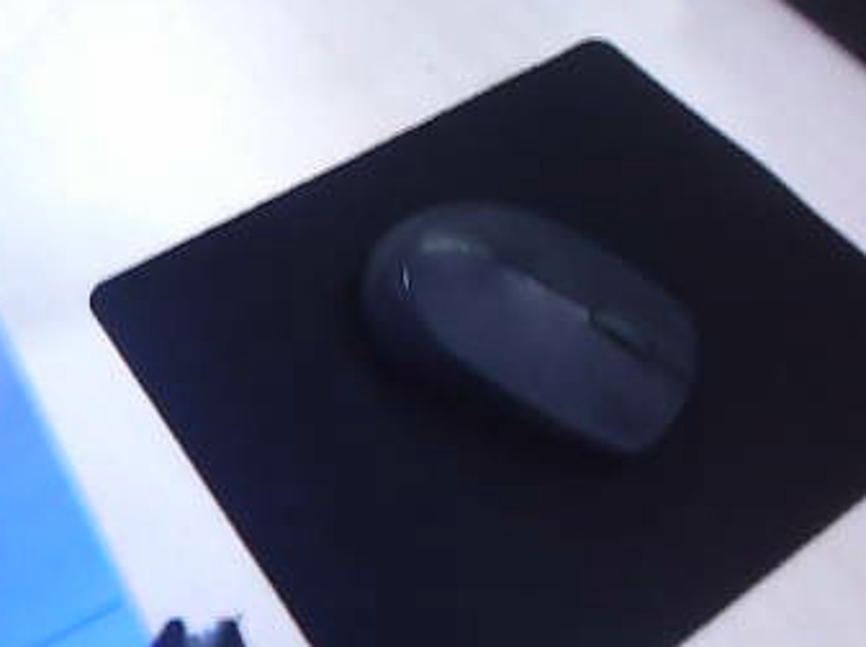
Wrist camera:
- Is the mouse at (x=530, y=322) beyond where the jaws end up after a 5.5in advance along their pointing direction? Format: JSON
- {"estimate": true}
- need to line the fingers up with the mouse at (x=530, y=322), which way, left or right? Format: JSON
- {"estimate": "right"}
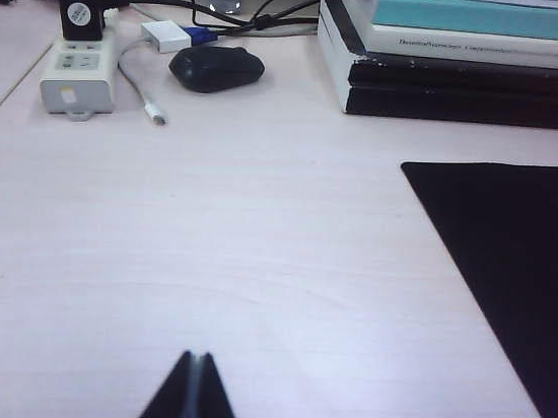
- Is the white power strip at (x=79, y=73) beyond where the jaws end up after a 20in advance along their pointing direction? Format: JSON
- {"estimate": false}
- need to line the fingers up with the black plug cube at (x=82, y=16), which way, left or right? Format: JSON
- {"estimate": "left"}
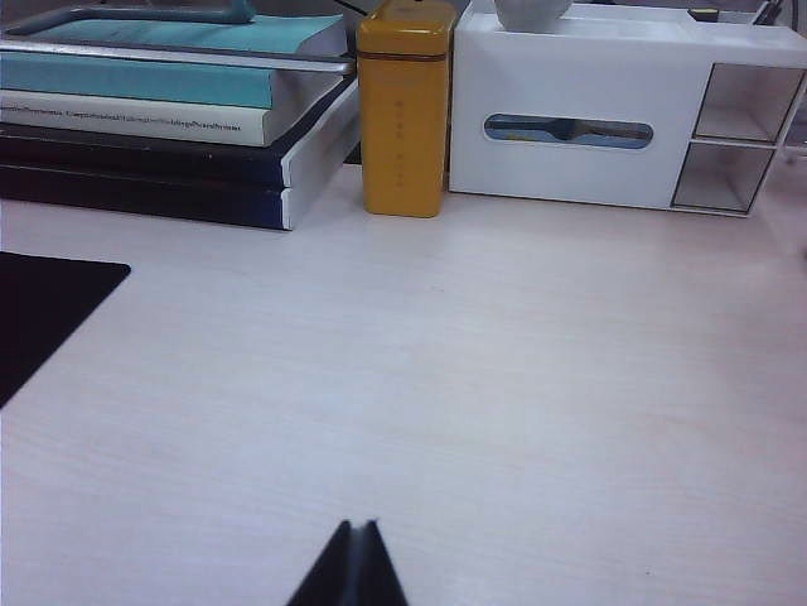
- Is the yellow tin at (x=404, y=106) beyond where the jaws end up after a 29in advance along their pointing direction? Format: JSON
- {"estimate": false}
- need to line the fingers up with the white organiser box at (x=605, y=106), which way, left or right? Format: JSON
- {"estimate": "right"}
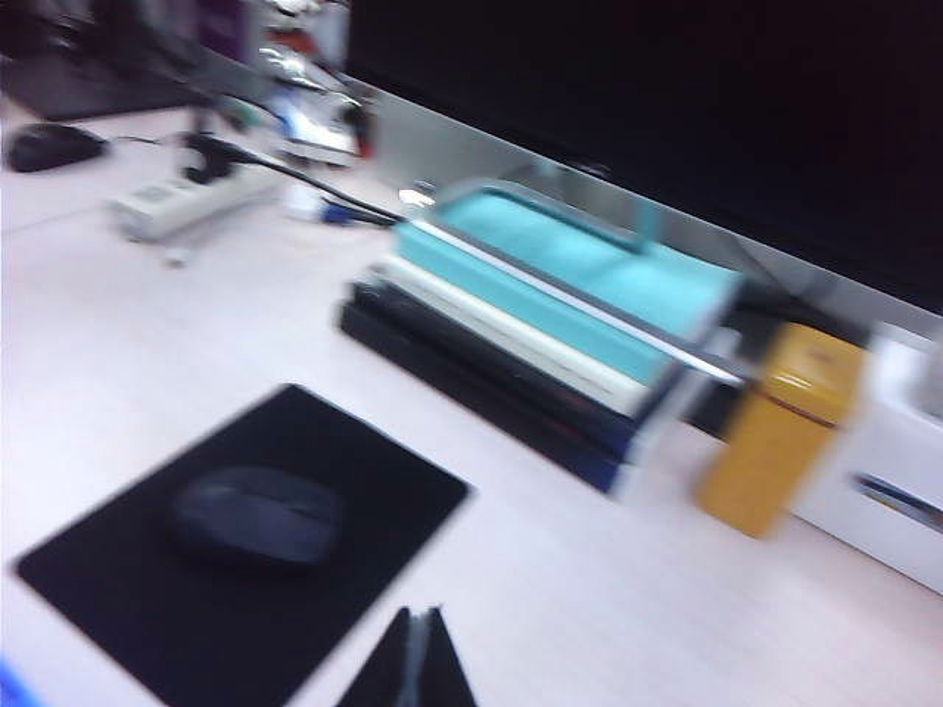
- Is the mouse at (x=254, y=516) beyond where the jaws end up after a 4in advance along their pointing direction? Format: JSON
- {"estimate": true}
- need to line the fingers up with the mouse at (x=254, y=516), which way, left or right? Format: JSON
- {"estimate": "left"}
